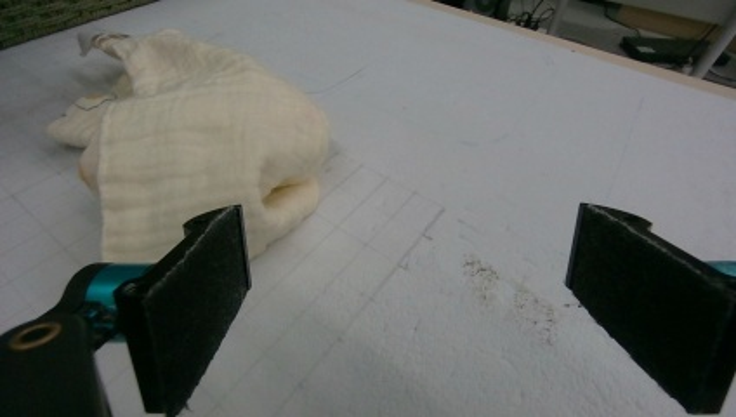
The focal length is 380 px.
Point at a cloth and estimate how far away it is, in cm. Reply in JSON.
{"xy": [195, 131], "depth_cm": 16.5}
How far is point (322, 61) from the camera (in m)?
0.327
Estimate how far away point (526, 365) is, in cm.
15.9
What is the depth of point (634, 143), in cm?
26.8
